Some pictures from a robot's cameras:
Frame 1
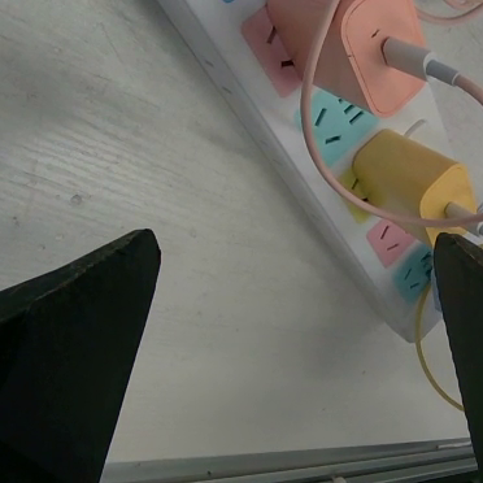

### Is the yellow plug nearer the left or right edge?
right

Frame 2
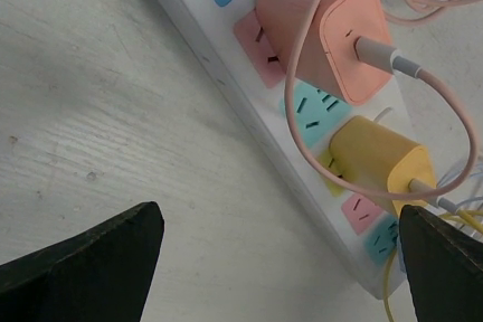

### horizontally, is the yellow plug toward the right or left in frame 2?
right

